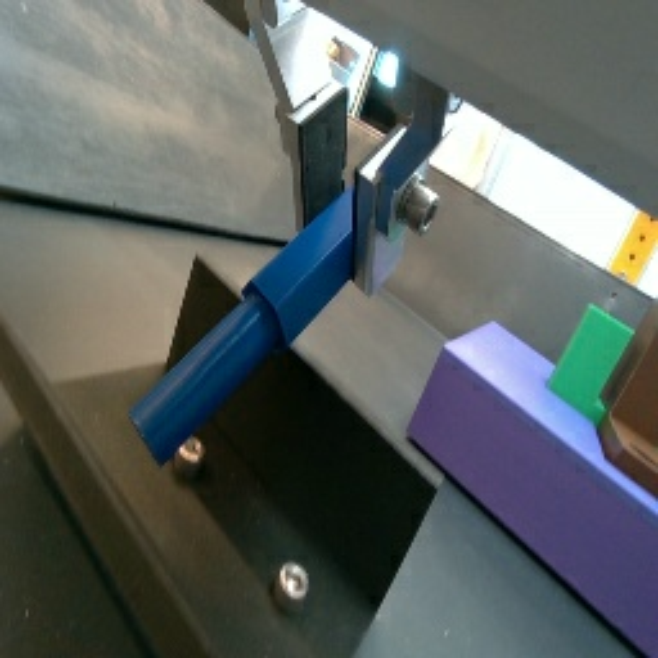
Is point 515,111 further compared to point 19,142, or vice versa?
point 19,142

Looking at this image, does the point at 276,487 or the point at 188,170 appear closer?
the point at 276,487

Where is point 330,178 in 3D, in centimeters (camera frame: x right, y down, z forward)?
(0.3, -4.2, 14.9)

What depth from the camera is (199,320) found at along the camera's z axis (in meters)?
0.172

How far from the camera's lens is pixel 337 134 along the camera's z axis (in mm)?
142

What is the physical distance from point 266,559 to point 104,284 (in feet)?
0.520

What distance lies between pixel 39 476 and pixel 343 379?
0.629ft

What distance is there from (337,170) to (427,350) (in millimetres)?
326

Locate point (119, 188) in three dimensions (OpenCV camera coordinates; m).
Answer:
(-0.152, -0.079, 0.299)

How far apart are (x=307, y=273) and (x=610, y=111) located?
3.33 inches

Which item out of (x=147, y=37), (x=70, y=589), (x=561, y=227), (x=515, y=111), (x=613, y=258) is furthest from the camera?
(x=561, y=227)

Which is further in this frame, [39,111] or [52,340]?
[39,111]

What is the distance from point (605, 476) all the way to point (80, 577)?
23.3 cm

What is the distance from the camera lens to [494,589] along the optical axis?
18.9cm

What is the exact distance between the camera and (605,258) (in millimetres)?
513

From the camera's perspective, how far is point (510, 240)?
0.507m

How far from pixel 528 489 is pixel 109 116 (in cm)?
34.6

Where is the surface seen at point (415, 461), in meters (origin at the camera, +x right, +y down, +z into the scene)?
(0.030, 0.032, 0.128)

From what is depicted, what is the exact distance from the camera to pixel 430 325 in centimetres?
53.9

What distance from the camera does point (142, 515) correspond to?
12.1 cm

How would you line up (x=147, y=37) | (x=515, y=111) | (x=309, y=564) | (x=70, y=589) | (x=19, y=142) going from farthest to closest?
1. (x=147, y=37)
2. (x=19, y=142)
3. (x=309, y=564)
4. (x=70, y=589)
5. (x=515, y=111)

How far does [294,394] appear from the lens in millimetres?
148

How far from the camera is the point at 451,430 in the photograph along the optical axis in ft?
0.799
